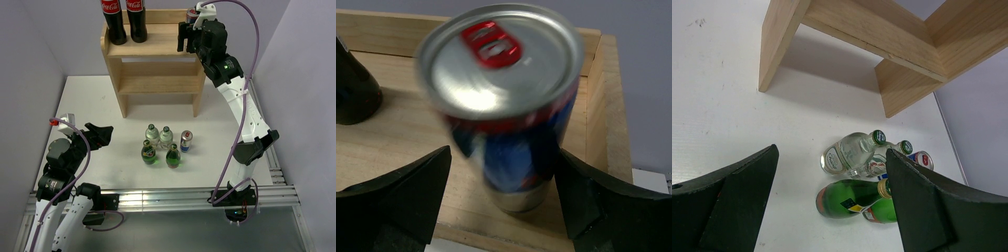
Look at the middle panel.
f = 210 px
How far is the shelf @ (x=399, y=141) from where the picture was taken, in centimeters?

It's about 20.1 cm away.

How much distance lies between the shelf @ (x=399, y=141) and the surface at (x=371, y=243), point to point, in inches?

About 5.8 in, straight-line.

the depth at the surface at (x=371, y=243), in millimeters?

The depth is 69 mm.

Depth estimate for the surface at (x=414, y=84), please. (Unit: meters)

Close to 0.247 m.

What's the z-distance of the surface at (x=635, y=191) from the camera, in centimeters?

It's roughly 6.8 cm from the lens.

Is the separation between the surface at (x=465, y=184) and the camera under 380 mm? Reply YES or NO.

YES

